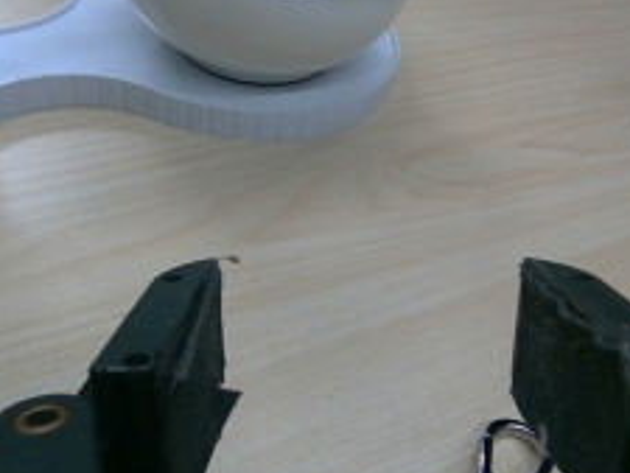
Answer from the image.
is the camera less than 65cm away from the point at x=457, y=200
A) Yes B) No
A

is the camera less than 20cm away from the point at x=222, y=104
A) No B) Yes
A

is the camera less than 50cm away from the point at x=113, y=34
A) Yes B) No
A

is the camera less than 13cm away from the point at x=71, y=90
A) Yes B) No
B

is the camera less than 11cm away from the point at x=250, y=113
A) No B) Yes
A

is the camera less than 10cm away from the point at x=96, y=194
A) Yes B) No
B

